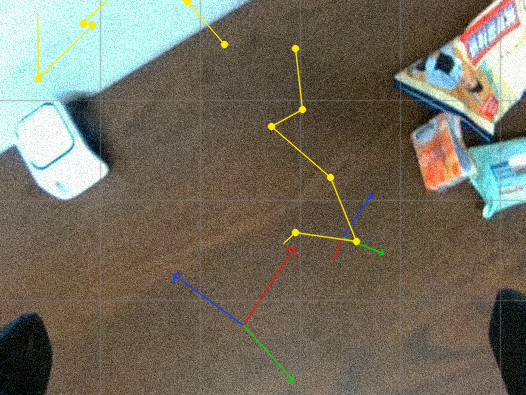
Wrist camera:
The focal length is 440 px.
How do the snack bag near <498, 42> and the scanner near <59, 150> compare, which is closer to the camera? snack bag
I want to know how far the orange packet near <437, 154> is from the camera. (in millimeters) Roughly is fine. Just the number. 486
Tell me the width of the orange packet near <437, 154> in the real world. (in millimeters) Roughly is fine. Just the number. 52
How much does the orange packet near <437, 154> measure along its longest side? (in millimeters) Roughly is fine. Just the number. 80
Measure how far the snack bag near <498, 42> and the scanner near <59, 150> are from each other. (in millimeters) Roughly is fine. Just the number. 573
